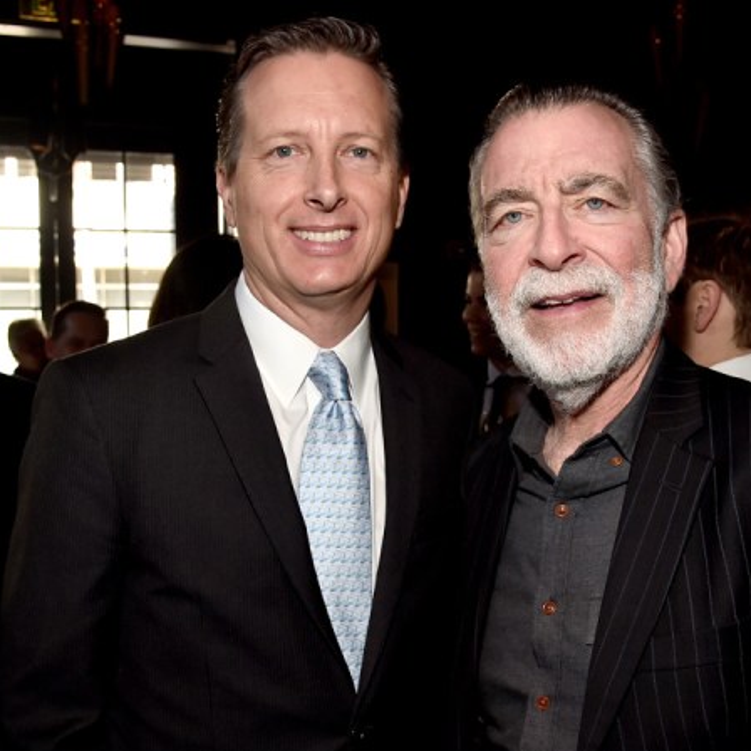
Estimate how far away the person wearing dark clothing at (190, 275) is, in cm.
245.9
